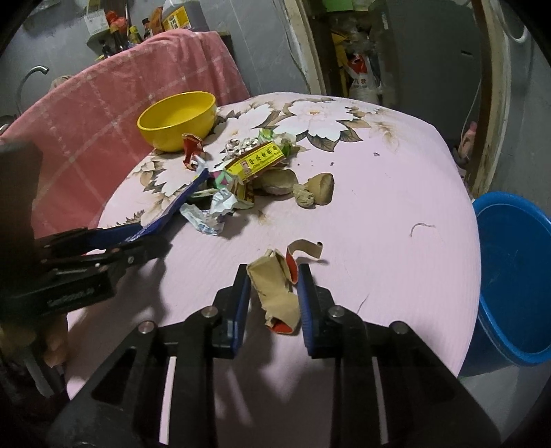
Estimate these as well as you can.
Question: Would you say the spot at pixel (163, 213) or the spot at pixel (392, 238) is farther from the camera?
Answer: spot at pixel (163, 213)

Question: Measure the spot at pixel (180, 121) to the spot at pixel (92, 244), straight line. Give it in m. Roughly is fine.
Answer: 0.31

Question: Depth estimate for the spot at pixel (180, 109), please. Give it in m. Roughly is fine.
Answer: 0.35

Question: Give me the depth of the spot at pixel (128, 102). Give it in m. Roughly is fine.
Answer: 0.28

Question: Camera distance of the spot at pixel (243, 228)? Give it in m. Roughly is fine.
Answer: 0.17

